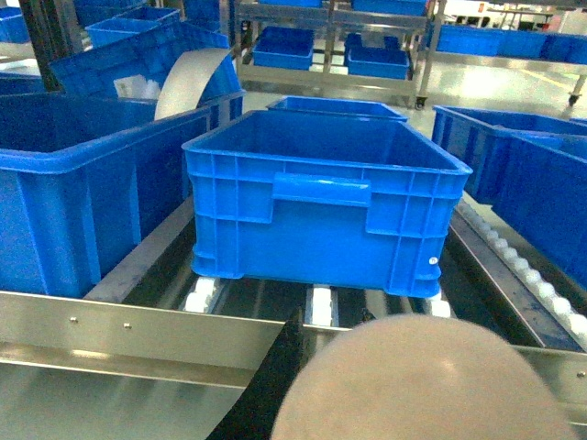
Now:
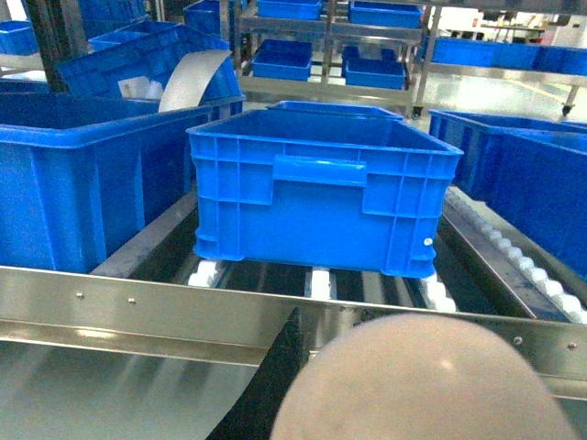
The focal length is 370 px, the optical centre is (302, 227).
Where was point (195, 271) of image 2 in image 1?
[193, 290]
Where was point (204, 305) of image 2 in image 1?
[202, 331]
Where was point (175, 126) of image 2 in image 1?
[172, 133]
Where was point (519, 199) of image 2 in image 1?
[526, 206]
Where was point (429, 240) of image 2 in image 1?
[435, 259]
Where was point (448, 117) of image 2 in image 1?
[453, 115]
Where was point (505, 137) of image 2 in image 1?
[512, 140]
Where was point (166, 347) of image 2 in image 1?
[163, 370]
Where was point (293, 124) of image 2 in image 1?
[294, 125]
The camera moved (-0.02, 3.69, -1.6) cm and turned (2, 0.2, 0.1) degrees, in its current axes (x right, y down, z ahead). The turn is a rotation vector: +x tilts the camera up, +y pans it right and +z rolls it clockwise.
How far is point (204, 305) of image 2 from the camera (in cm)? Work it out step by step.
Same point in image 1: (202, 331)
Lens distortion: small
Corrected for the turn = (202, 331) rotated by (-2, -0.2, -0.1) degrees = (200, 345)
Parallax in y = 345 − 305 = 40 px
Pixels from centre = 345 − 227 = 118 px
Depth = (focal length × move down − pixels from centre × move ahead) ÷ parallax = (370 × 3.69 − 118 × (-1.6)) ÷ 40 = (1365.3 − (-188.8)) ÷ 40 = 1554.1 ÷ 40 = 38.9 cm
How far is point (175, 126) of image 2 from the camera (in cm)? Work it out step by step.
Same point in image 1: (172, 133)
Lens distortion: small
Corrected for the turn = (172, 133) rotated by (-2, -0.2, -0.1) degrees = (171, 147)
Parallax in y = 147 − 126 = 21 px
Pixels from centre = 147 − 227 = -80 px
Depth = (focal length × move down − pixels from centre × move ahead) ÷ parallax = (370 × 3.69 − (-80) × (-1.6)) ÷ 21 = (1365.3 − 128) ÷ 21 = 1237.3 ÷ 21 = 58.9 cm
